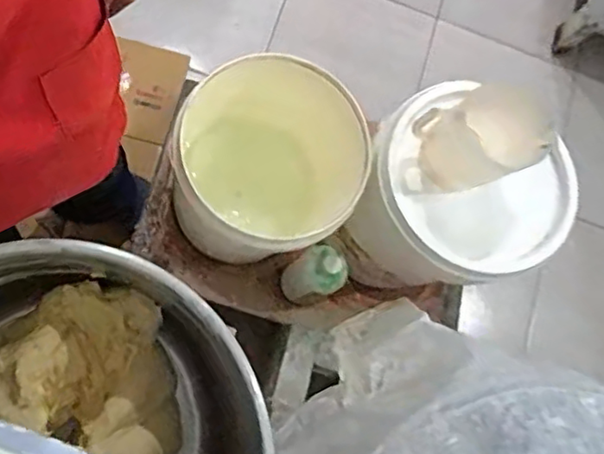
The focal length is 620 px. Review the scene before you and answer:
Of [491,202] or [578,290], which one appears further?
[578,290]

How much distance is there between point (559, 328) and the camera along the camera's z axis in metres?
1.77

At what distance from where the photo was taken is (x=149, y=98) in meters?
1.42

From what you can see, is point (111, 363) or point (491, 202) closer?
point (111, 363)

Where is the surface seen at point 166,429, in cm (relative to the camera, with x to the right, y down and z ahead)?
(-17.0, 25.2, 77.1)

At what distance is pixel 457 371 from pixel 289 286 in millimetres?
557

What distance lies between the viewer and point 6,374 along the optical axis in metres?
0.68

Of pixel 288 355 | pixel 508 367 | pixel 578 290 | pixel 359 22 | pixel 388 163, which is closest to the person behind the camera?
pixel 508 367

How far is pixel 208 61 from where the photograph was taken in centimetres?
149.9

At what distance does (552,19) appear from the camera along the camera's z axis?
6.156 feet

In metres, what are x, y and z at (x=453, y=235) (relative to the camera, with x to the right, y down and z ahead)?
(0.221, 0.011, 0.972)

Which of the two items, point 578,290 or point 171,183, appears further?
point 578,290

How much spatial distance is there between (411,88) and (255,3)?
45.9 cm

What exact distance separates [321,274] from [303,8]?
31.52 inches

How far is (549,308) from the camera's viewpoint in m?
1.78

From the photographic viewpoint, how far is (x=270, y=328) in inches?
47.58

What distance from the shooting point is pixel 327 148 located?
3.922 ft

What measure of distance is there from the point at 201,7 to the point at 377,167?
83.5cm

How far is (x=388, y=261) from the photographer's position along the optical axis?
1111 mm

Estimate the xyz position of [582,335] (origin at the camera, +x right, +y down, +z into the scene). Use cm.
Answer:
(71.2, 27.5, 175.6)

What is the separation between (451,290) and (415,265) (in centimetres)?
39.4

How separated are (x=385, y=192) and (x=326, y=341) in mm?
354

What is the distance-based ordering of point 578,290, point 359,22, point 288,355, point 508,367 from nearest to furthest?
point 508,367 < point 288,355 < point 359,22 < point 578,290
